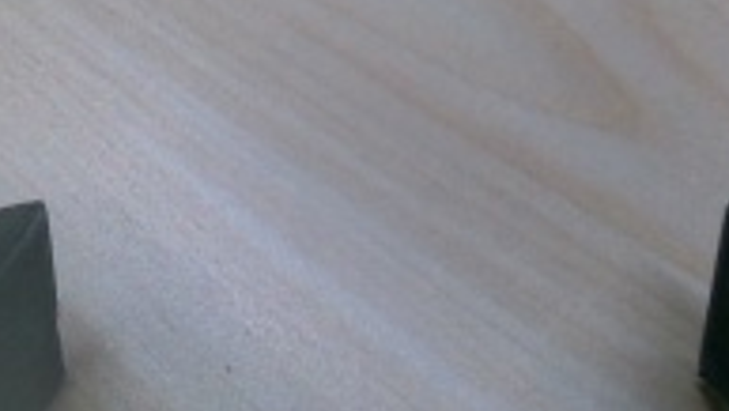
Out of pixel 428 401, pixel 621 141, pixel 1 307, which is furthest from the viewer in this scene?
pixel 621 141

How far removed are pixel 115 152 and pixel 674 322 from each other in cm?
10.1

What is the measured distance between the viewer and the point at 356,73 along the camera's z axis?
0.527 feet

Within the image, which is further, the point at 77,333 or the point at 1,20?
the point at 1,20

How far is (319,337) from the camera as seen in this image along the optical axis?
0.133 meters

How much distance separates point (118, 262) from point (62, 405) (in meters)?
0.026

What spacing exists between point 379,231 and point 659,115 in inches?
2.29

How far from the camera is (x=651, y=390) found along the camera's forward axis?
0.427 feet

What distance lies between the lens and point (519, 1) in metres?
0.171

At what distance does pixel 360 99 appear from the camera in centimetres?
15.8

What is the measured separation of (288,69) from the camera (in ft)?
0.528

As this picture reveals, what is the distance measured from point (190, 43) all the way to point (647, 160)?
0.298 ft

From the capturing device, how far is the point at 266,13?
169mm

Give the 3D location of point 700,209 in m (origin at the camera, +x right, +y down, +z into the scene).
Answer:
(0.058, 0.001, 0.146)

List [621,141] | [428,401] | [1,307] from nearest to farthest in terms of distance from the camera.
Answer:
1. [1,307]
2. [428,401]
3. [621,141]

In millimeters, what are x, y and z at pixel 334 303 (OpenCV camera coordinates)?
(-5, 16, 136)

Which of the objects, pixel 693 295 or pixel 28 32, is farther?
pixel 28 32

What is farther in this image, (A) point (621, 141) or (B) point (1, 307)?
(A) point (621, 141)

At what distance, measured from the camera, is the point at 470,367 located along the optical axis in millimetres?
131

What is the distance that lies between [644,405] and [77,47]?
0.408ft

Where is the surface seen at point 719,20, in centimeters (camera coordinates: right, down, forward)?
(7.1, -3.7, 16.9)

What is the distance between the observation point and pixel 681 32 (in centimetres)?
16.8
